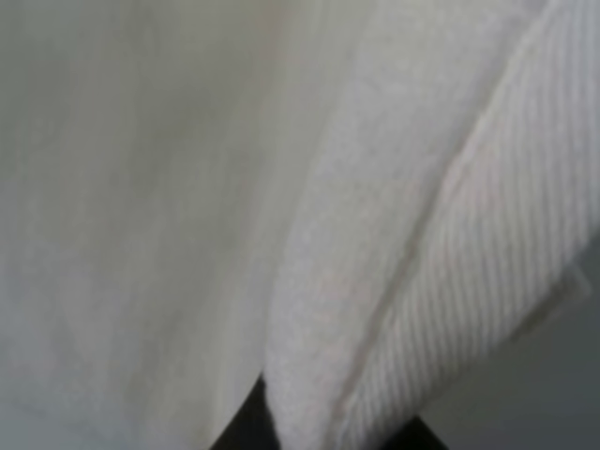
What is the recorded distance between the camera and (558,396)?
18.0 cm

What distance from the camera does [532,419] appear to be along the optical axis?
0.183m

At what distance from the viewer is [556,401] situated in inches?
7.10

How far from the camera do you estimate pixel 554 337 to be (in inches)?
6.87

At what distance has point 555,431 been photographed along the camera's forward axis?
18.3 centimetres

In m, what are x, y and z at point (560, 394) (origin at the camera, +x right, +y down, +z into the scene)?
(0.080, 0.052, 0.180)

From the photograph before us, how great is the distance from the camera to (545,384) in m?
0.179

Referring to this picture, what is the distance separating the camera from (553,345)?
17.5 centimetres

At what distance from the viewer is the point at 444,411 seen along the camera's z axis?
18.6 centimetres

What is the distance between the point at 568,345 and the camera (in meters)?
0.174
